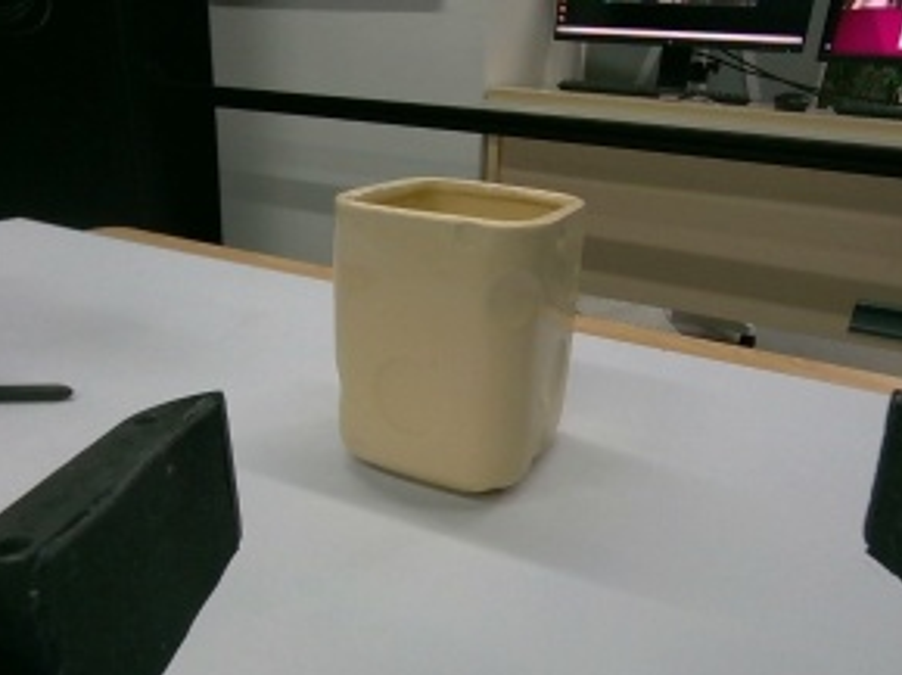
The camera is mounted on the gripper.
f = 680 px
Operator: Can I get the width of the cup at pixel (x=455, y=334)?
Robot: 9.4 cm
